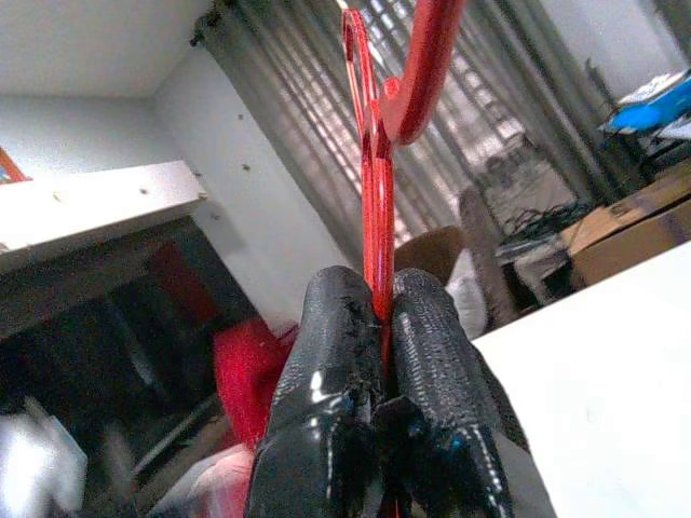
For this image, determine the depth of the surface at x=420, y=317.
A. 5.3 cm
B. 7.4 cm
B. 7.4 cm
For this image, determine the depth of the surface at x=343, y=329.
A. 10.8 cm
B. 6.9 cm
B. 6.9 cm
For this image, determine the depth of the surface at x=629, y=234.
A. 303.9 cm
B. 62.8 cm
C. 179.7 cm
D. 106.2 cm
D. 106.2 cm
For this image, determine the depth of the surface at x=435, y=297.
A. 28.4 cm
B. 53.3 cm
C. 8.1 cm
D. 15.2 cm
C. 8.1 cm
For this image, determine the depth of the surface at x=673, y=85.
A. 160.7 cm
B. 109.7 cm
B. 109.7 cm
